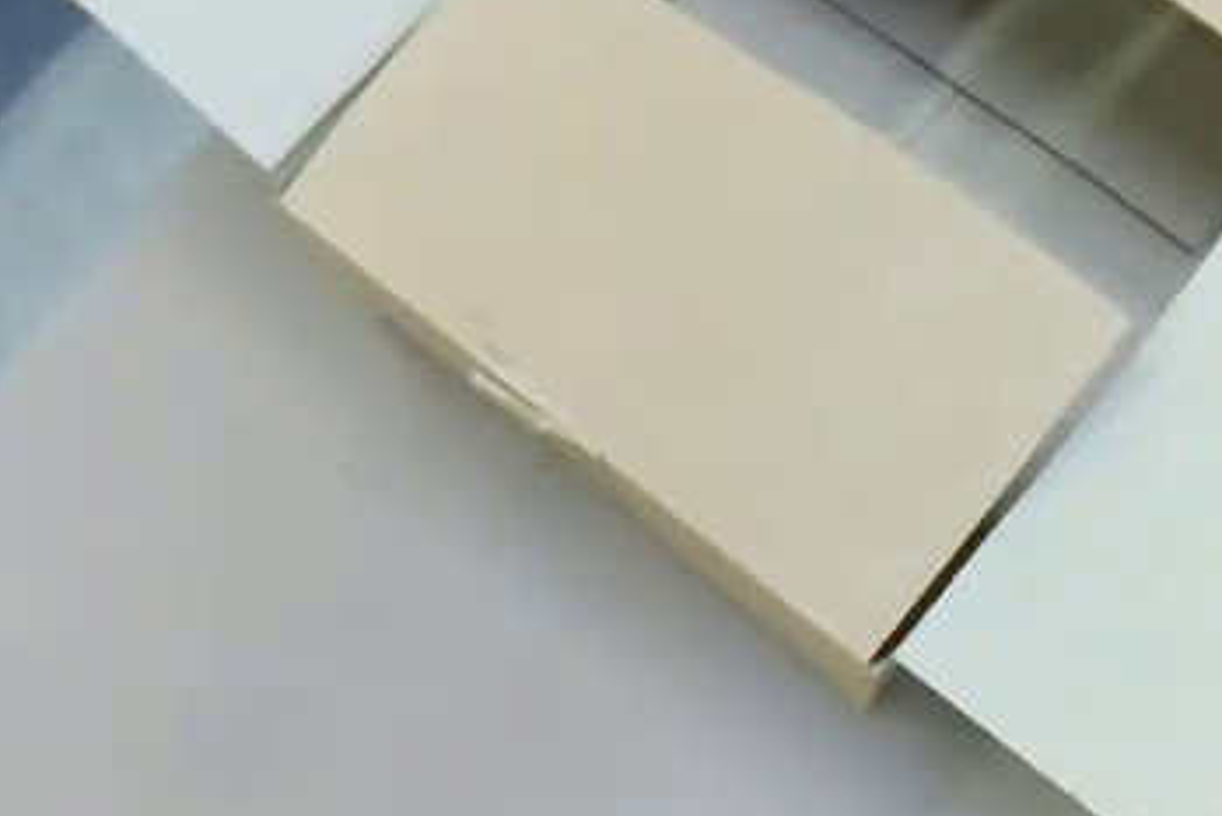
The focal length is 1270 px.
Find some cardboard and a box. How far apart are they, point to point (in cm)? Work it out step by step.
Cardboard: at (670, 257), depth: about 36.5 cm
Box: at (803, 243), depth: about 35.8 cm
Difference across the image: about 3.9 cm
Depth difference = 36.5 - 35.8 = 0.7 cm
Distance = sqrt(difference across the image^2 + depth difference^2) = sqrt(3.9^2 + 0.7^2) = 4.0 cm
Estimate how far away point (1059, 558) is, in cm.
34.1
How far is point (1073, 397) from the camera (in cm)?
34.2
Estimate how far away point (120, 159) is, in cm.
156.3
